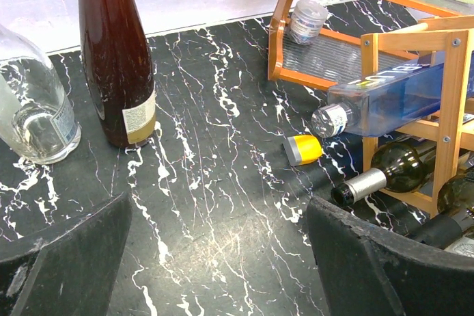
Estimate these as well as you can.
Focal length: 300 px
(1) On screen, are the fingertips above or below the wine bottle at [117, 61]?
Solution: Below
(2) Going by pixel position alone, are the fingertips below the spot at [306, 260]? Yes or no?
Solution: No
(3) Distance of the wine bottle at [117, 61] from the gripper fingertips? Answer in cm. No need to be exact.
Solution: Approx. 20 centimetres
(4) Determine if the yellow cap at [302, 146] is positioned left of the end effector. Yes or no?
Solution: No
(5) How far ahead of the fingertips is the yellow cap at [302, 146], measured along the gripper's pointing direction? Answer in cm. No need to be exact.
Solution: Approx. 23 centimetres
